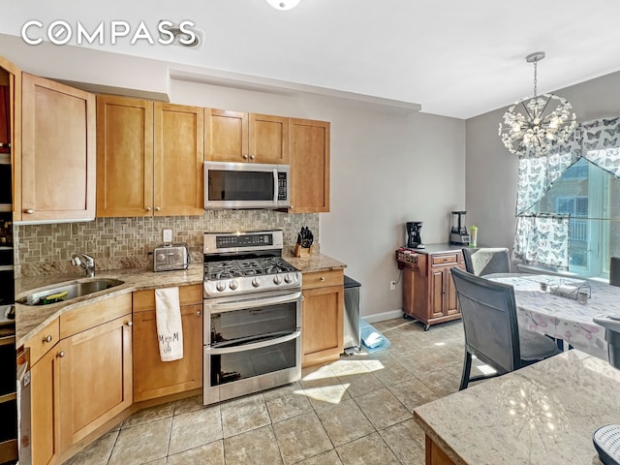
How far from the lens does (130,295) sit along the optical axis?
6.91 feet

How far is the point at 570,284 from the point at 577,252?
1218 mm

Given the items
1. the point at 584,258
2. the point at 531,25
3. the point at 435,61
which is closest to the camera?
the point at 531,25

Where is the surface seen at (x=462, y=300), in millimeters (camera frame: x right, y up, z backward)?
(1086, -486, -2150)

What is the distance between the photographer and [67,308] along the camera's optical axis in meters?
1.70

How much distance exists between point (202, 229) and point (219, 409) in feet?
5.02

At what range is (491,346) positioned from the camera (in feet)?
6.42

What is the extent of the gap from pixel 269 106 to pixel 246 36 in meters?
0.93

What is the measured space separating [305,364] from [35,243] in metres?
2.37

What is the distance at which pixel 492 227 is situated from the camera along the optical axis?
4.08m

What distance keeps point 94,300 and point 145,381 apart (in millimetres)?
737

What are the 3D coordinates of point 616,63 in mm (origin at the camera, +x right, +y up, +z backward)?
(2770, 1527, -2730)

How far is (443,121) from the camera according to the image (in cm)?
424

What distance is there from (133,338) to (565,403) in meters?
2.36

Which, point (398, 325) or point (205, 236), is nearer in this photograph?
point (205, 236)

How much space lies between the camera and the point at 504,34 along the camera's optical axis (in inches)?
89.5

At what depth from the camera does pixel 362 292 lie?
12.4ft

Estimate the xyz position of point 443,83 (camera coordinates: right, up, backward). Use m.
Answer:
(1.39, 1.55, -3.16)

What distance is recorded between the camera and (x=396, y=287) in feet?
13.0

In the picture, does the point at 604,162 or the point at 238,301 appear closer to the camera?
the point at 238,301

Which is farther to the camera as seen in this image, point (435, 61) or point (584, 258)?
point (584, 258)

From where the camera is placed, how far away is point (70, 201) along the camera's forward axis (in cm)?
210

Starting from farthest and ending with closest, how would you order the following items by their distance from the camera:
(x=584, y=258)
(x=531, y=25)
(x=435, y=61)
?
(x=584, y=258), (x=435, y=61), (x=531, y=25)
